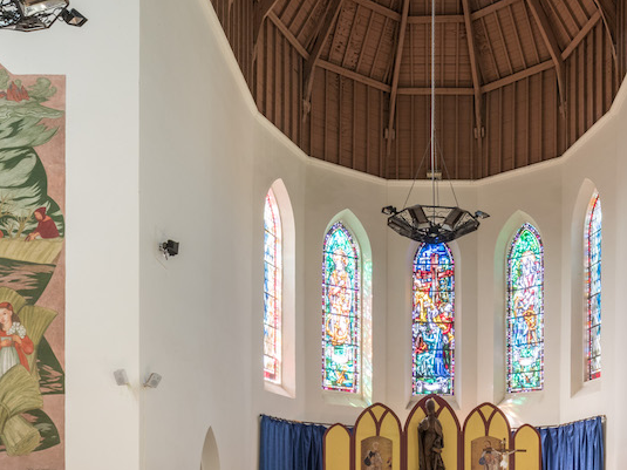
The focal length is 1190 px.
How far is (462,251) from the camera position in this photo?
72.1ft

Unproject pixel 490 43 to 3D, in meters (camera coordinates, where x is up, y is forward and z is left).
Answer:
(3.49, 21.89, -3.24)

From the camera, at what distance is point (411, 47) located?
22.3 m

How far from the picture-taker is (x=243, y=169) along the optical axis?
17.9 meters

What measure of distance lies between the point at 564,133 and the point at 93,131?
10.3m

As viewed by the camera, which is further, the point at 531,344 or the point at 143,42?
the point at 531,344

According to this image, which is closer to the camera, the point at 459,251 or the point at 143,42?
the point at 143,42

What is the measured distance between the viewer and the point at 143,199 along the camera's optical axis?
41.8 feet

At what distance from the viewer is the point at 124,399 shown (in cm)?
1222

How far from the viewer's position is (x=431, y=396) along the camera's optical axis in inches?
753

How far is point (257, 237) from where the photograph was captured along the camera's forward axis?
18.9 metres

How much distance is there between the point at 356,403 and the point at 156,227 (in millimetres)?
8868

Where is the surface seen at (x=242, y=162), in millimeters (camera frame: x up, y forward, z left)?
(1054, 17818, 1028)

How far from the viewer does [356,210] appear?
21.9 meters

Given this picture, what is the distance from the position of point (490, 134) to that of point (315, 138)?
10.8ft

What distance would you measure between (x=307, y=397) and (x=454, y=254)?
392cm

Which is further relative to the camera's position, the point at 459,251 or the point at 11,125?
the point at 459,251

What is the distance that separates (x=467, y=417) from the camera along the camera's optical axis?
1939 cm

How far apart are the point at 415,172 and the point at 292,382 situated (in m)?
4.78

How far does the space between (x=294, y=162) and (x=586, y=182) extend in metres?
4.99

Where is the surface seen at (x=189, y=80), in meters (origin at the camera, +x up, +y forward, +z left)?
(1.84, 14.74, 1.47)
